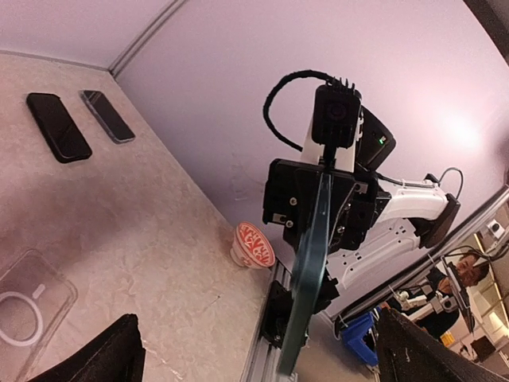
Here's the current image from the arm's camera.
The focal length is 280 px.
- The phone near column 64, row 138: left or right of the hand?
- Left
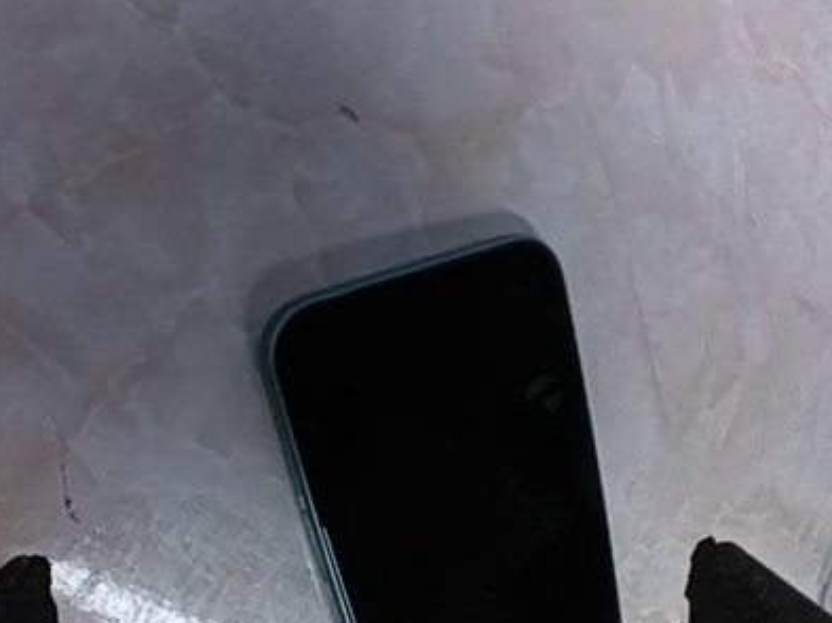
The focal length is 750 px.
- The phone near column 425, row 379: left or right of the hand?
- Right
